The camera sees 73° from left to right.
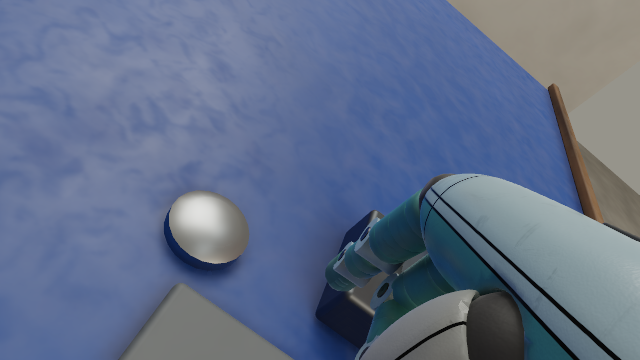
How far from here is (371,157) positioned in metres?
0.551

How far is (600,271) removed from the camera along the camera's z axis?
7.2 cm

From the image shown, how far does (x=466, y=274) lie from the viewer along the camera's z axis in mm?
99

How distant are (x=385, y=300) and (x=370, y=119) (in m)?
0.449

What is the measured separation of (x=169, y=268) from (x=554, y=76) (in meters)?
3.112

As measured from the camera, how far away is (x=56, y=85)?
1.146 ft

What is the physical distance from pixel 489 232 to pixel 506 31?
10.097 feet

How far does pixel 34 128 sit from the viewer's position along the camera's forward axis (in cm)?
31.7

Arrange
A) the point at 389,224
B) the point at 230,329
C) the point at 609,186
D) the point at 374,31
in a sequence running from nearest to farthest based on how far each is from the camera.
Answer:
the point at 389,224 < the point at 230,329 < the point at 374,31 < the point at 609,186

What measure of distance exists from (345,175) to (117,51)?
265mm

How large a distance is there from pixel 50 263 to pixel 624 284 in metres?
0.298

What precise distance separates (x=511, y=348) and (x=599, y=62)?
3.248 metres

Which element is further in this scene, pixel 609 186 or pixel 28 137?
pixel 609 186

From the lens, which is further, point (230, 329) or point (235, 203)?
point (235, 203)

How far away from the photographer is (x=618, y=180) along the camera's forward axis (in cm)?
451.8

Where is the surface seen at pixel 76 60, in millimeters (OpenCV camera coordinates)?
(-211, -104, 376)

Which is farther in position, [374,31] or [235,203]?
[374,31]

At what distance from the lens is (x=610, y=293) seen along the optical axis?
67 mm

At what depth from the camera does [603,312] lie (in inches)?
2.57

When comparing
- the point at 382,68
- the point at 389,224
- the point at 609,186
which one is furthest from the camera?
the point at 609,186

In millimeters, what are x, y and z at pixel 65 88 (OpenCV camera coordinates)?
(-207, -74, 352)

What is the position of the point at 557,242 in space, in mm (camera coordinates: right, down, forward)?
(46, 12, 83)

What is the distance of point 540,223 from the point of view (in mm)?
91
